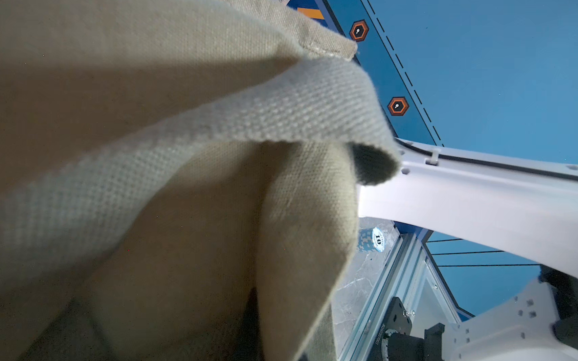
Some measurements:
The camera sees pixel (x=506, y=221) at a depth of 171 mm.
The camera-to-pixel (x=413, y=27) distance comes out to 501 mm.
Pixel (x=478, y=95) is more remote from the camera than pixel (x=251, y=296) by 409 mm.
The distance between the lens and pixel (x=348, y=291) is 447 mm.
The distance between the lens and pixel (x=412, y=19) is 495 mm.
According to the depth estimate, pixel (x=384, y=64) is 559 mm from the camera.
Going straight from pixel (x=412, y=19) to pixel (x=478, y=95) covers 200 mm.
